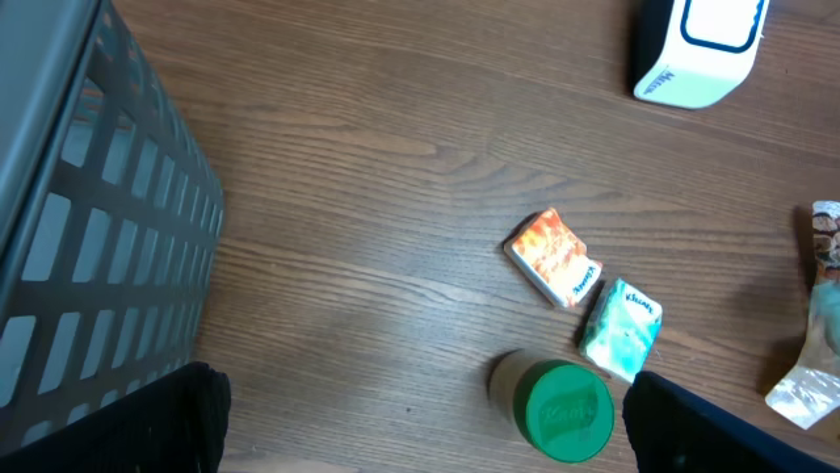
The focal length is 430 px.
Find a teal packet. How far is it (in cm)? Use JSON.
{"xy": [625, 319], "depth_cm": 36.5}
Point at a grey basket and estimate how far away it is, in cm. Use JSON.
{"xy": [112, 212], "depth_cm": 15.8}
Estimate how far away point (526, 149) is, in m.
0.407
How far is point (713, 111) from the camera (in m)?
0.443
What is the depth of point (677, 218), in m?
0.419
